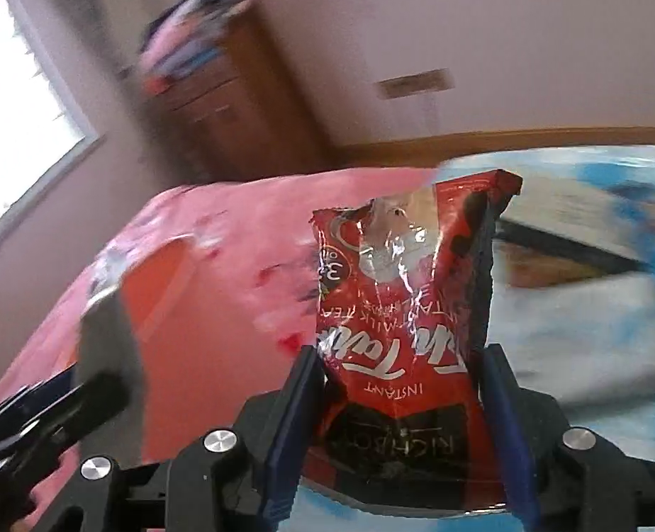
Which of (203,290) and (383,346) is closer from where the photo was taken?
(383,346)

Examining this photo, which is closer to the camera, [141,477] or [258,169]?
[141,477]

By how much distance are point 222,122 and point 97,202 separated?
3.385 ft

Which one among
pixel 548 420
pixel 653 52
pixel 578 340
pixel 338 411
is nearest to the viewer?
pixel 548 420

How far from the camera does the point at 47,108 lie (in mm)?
2279

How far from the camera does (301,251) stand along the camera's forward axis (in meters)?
0.76

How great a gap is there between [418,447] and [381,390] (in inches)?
0.65

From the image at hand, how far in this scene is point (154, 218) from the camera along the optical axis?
1509 mm

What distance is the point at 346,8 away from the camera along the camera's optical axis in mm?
1548

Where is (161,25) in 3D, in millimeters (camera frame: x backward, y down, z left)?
(-1754, -1111, 842)

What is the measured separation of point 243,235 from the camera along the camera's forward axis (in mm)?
929

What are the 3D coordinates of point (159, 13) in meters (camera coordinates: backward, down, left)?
(-2.323, -1.570, 1.153)

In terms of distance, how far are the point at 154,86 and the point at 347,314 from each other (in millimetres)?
2634

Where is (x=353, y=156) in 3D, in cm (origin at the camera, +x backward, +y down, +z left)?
(-218.1, -55.6, -12.4)

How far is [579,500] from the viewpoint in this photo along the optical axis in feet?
0.19

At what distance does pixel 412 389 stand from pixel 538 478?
40 millimetres

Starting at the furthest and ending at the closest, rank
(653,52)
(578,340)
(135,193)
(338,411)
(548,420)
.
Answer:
(135,193) > (653,52) > (578,340) > (338,411) > (548,420)

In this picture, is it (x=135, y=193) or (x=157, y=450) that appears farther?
(x=135, y=193)

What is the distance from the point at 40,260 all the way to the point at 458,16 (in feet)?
8.51

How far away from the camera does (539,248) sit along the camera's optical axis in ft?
0.92

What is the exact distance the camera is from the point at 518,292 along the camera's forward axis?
29.0cm

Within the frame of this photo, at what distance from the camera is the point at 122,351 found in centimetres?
16.6

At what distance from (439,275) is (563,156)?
1.235 ft
